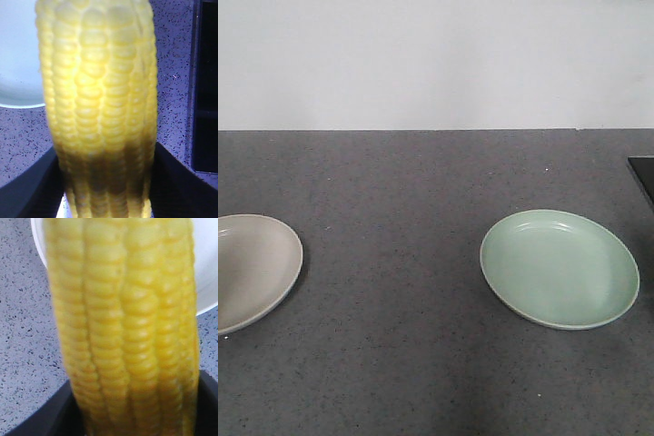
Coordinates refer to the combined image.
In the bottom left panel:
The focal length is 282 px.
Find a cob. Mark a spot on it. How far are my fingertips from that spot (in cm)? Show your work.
Where the fingertips would meet: at (138, 391), depth ≈ 12.0 cm
Cob: at (127, 321), depth ≈ 7.6 cm
Forward = object depth − fingertip depth = 7.6 − 12.0 = -4.4 cm
Right of the fingertips ≈ -0.3 cm
Down from the fingertips ≈ -3.0 cm
Straight-line distance = √(forward² + right² + down²) = √((-4.4)² + (-0.3)² + (-3.0)²) = 5.3 cm
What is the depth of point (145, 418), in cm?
9.0
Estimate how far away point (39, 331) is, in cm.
25.7
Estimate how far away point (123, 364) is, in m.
0.081
